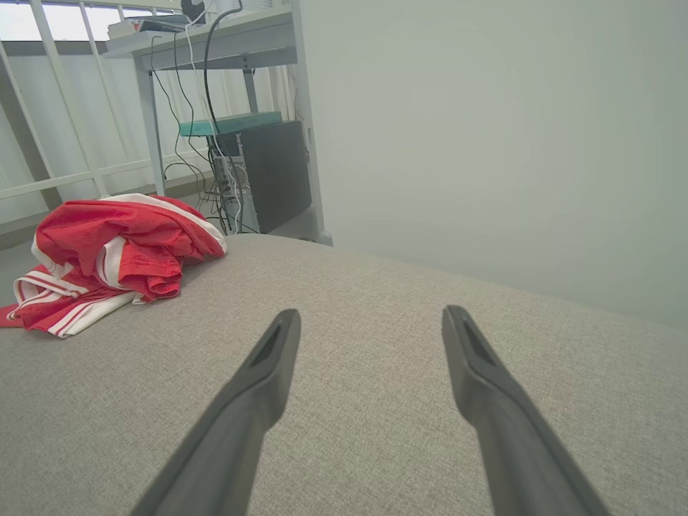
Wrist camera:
The camera is separated from the spot at x=67, y=355 by 0.356m.
In this image, the depth of the spot at x=503, y=63 is roughly 0.588m.
From the lens, the spot at x=464, y=299 is about 0.383m away.
